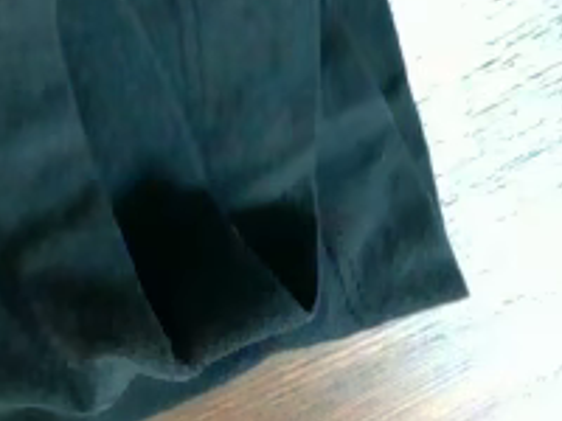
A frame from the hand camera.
1. How far into the scene is pixel column 414, row 144, counting from the camera?
(a) 75.3 cm
(b) 19.9 cm
(c) 146.6 cm
(d) 38.7 cm
(b)
2. Need the closer of pixel column 380, row 242 and pixel column 127, row 57 to the camera.
(a) pixel column 380, row 242
(b) pixel column 127, row 57
(b)
3. Looking at this photo, what's the depth of pixel column 341, row 105?
(a) 27.2 cm
(b) 18.1 cm
(c) 41.0 cm
(b)
4. I want to know how far pixel column 439, row 206 is from the camera.
(a) 6.1 cm
(b) 3.3 cm
(c) 20.9 cm
(d) 11.3 cm
(c)
5. need distance pixel column 127, row 57 to pixel column 439, row 206
(a) 4.7 cm
(b) 8.6 cm
(b)
6. Looking at this photo, what's the depth of pixel column 375, row 40?
(a) 10.9 cm
(b) 18.0 cm
(b)
